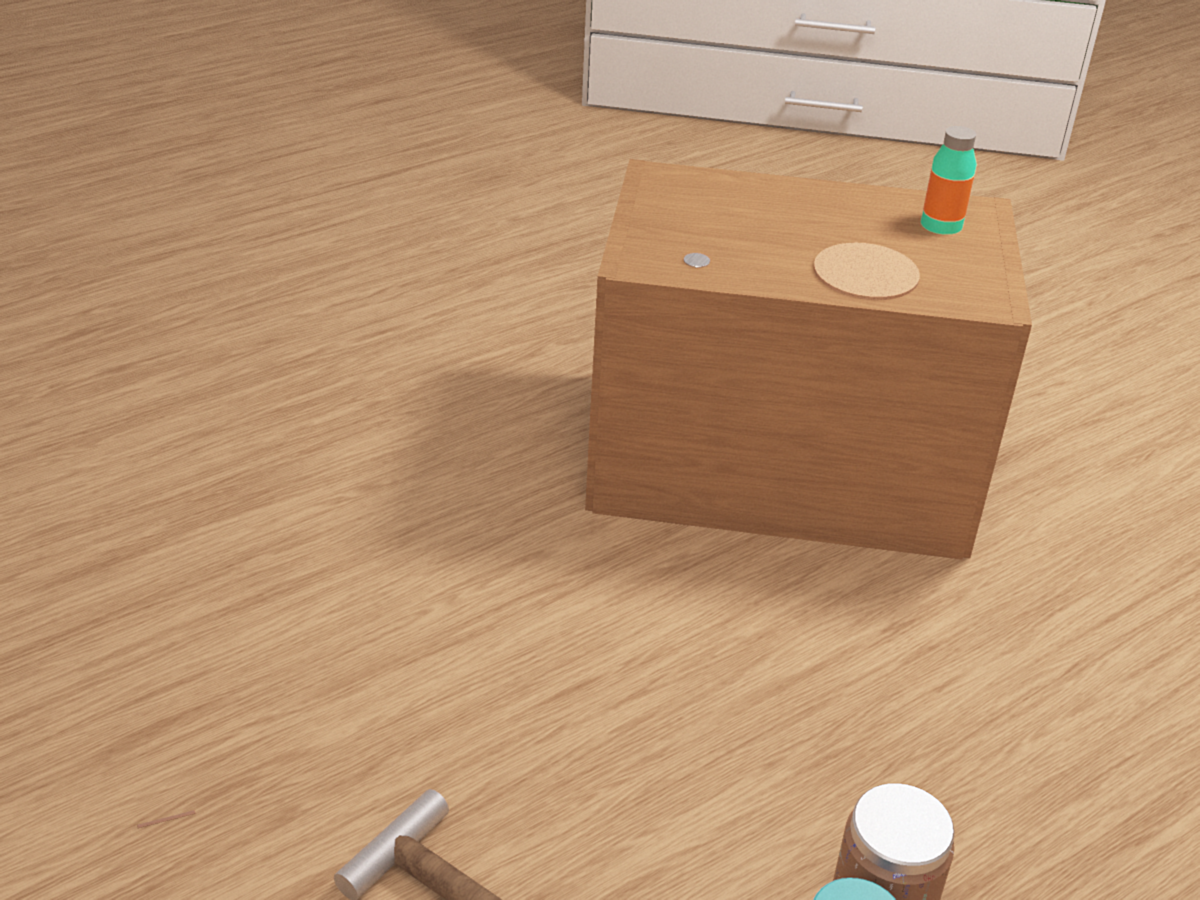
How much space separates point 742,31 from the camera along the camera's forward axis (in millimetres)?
2284

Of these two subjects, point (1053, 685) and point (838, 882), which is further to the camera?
point (1053, 685)

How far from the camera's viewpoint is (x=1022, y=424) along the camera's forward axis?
5.794ft

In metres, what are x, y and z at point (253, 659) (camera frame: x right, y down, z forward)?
(-0.327, 0.198, 1.405)

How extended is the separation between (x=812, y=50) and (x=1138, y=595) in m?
1.09

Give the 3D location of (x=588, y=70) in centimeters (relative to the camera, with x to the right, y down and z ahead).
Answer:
(-1.8, -60.6, 237.9)

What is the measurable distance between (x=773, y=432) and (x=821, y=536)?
14.4 centimetres

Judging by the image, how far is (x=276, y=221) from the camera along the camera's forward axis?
2067 mm

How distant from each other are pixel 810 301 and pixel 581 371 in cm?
46.3

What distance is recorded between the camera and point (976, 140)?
7.635 ft

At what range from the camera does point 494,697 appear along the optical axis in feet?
4.53

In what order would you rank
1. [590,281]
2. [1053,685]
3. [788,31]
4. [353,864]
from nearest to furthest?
[353,864] → [1053,685] → [590,281] → [788,31]

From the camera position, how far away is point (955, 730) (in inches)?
54.16

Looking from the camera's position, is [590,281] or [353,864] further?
[590,281]

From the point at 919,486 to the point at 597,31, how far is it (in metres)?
1.12

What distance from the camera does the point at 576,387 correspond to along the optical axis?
1.78 metres

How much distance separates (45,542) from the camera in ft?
4.99

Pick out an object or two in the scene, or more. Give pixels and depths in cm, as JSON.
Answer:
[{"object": "bottle", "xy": [950, 182], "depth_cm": 148.8}, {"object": "jar", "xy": [898, 842], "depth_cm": 111.1}]
